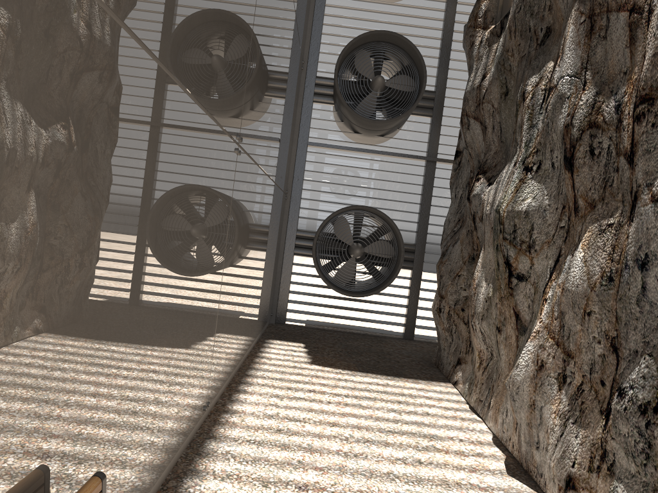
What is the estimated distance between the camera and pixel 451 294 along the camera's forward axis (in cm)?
819

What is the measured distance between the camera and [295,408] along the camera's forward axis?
19.5 ft

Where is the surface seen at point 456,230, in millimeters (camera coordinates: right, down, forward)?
(1996, -256, 8917)

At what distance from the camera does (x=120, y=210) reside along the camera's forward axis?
2.40 metres

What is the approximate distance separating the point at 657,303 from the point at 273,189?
5883 millimetres

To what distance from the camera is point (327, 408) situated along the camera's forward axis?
6.08 metres

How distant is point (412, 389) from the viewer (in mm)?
7364

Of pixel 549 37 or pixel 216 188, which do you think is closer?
pixel 216 188

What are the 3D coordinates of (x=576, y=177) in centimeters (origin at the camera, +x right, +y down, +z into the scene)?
(202, -56, 466)

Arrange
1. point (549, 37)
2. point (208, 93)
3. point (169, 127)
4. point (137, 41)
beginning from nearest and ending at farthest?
point (137, 41) < point (169, 127) < point (208, 93) < point (549, 37)

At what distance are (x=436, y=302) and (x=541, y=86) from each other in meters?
3.73

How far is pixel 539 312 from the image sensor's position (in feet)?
16.8

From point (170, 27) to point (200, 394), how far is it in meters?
3.05

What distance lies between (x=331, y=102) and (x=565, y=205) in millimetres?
7029

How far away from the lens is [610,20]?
449 centimetres

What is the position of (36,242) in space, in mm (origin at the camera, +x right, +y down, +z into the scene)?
(-893, -11, 1742)

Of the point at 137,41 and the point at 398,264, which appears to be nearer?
the point at 137,41

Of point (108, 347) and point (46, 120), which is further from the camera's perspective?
point (108, 347)

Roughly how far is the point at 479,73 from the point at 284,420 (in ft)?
18.3

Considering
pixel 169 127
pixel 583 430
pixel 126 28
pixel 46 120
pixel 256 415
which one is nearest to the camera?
pixel 46 120

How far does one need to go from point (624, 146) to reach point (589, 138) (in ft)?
1.86

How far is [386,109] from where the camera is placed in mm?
10953

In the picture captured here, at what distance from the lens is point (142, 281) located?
2.82 metres
